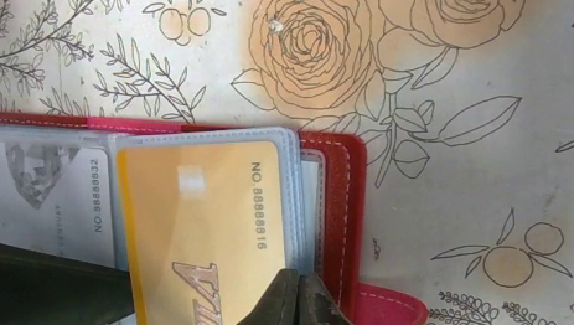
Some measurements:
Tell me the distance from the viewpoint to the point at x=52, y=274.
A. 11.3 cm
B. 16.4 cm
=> B. 16.4 cm
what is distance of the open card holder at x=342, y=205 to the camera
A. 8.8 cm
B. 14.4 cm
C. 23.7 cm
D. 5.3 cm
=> B. 14.4 cm
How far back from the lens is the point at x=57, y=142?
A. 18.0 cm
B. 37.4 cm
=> A. 18.0 cm
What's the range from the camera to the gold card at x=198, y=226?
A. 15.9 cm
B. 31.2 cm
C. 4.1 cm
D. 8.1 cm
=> A. 15.9 cm
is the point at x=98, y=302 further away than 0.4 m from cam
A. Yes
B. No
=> B. No
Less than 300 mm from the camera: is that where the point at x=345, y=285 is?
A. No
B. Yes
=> B. Yes
